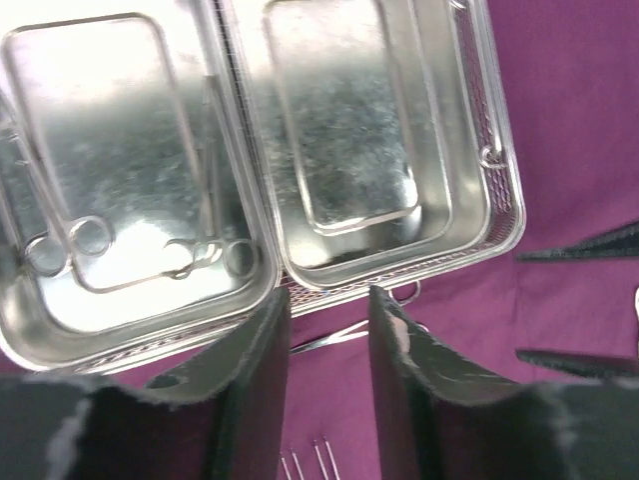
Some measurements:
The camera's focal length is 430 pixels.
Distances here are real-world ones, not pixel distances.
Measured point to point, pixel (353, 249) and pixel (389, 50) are 0.16 m apart.
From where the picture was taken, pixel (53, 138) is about 0.28 m away.
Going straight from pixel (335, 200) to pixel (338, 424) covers 0.18 m.
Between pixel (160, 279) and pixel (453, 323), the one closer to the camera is pixel (160, 279).
